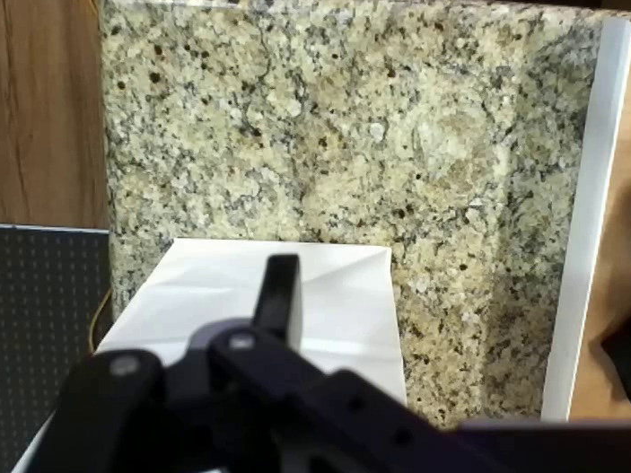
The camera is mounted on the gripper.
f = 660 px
### What's the range from the camera to the point at [79, 462]? In cm, please. Use a full sentence.
Seen from the camera, the point at [79, 462] lies at a depth of 9 centimetres.

### The point at [564, 104] and the point at [95, 373]: which is further from the camera? Use a full sentence.
When the point at [564, 104] and the point at [95, 373] are compared by camera distance, the farther is the point at [564, 104].

### Is the point at [323, 297] located more distant from the camera compared to the point at [73, 171]?
No

### How much distance separates the camera from the point at [76, 144]? In cm, please. Use a full sentence.
Along the camera's viewing axis, the point at [76, 144] is 129 centimetres out.

### depth from camera for the point at [205, 305]
In cm, please. Use a full sentence.
The z-distance from the camera to the point at [205, 305] is 37 centimetres.

### How far from the point at [76, 144] is the point at [73, 171]? In cm, please. Use a full sentence.
The straight-line distance between the point at [73, 171] and the point at [76, 144] is 6 centimetres.

